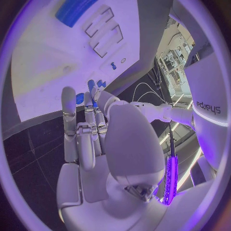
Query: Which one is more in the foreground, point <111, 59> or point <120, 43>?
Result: Closer: point <120, 43>
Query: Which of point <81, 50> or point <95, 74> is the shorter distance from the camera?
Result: Point <81, 50>, I think.
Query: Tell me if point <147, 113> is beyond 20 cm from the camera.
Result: yes
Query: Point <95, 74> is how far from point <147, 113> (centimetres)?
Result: Roughly 31.5 cm in a straight line.
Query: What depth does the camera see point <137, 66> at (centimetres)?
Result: That's 34.2 cm.
